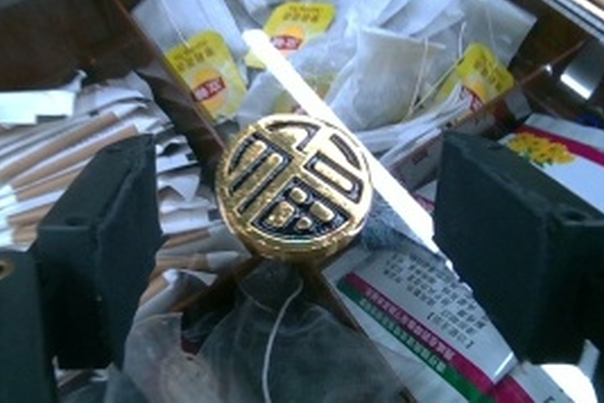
With the round gold knob located at (292,184) as the destination, does the yellow tea packet located at (200,57) travel closer to the camera or farther from the camera?
=> Closer.
is the round gold knob located at (292,184) more than 2 inches across
Reply YES or NO.
=> NO.
Which way, left or right, should the yellow tea packet located at (200,57) be dragged across the image to reach the round gold knob located at (292,184)?
=> Right.
Measured from the round gold knob located at (292,184), is the yellow tea packet located at (200,57) up or down in the camera frame?
=> Up.
